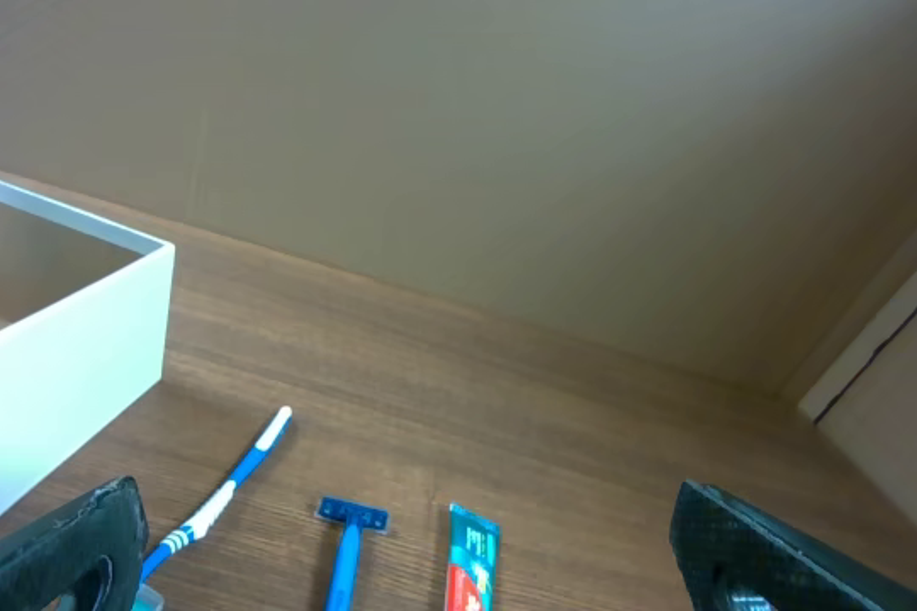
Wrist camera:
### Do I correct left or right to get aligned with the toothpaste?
right

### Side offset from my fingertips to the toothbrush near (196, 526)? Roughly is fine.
left 11 cm

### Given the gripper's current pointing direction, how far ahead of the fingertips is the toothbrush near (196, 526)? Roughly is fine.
13 cm

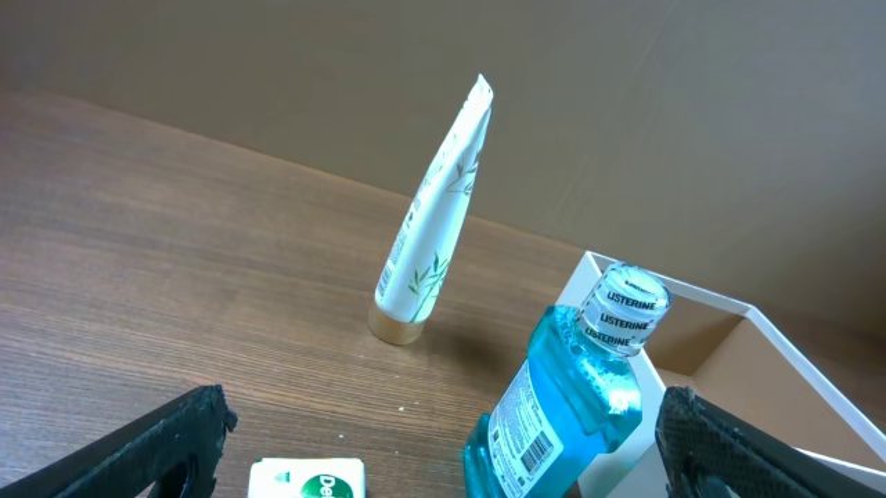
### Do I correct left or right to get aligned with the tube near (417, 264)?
left

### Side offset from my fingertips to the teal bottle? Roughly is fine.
right 6 cm

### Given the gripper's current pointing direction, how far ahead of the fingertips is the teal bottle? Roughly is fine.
8 cm

